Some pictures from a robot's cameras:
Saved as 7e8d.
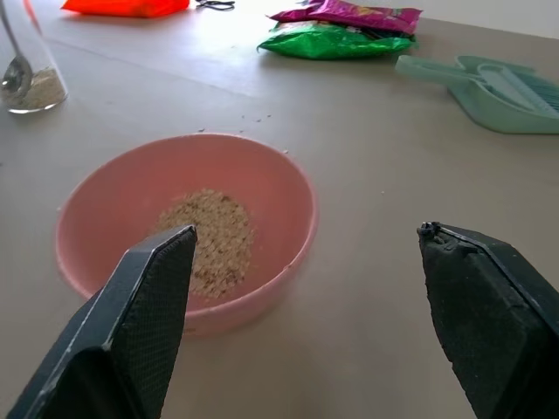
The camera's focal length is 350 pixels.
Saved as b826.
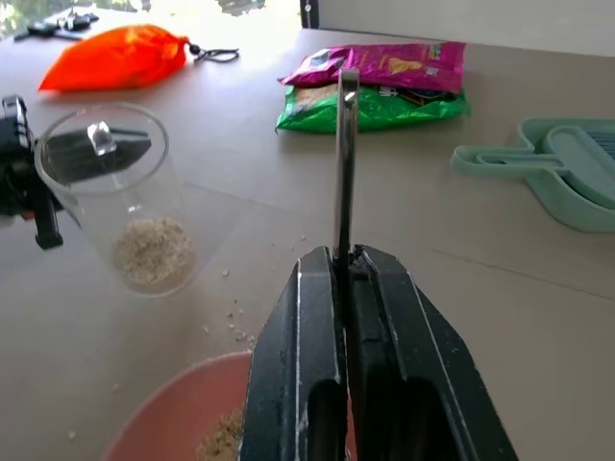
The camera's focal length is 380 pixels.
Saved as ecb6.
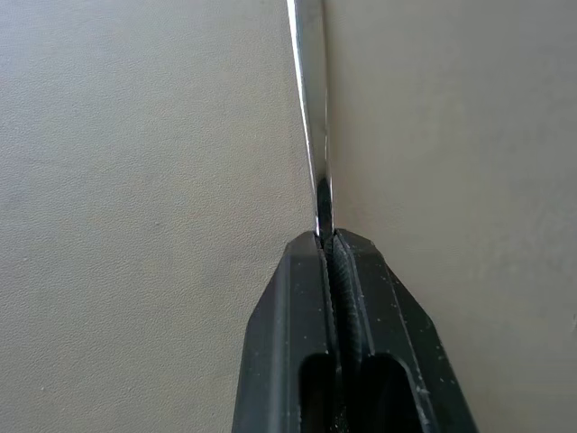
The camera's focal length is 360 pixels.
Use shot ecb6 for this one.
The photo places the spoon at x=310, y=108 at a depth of 10.7 cm.
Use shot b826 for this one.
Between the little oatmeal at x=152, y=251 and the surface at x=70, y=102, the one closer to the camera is the little oatmeal at x=152, y=251.
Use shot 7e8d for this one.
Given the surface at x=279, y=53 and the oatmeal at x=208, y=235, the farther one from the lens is the surface at x=279, y=53.
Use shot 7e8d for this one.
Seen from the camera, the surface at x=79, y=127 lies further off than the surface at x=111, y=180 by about 12.4 cm.
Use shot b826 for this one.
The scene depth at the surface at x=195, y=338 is 26.9 cm.
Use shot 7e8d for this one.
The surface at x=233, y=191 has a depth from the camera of 23.5 cm.
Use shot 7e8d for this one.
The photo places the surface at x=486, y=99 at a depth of 33.4 cm.
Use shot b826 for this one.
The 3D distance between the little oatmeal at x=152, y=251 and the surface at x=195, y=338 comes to 7.2 cm.
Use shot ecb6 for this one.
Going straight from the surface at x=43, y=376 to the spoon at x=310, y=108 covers 10.1 cm.
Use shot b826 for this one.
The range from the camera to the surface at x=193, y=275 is 30.3 cm.
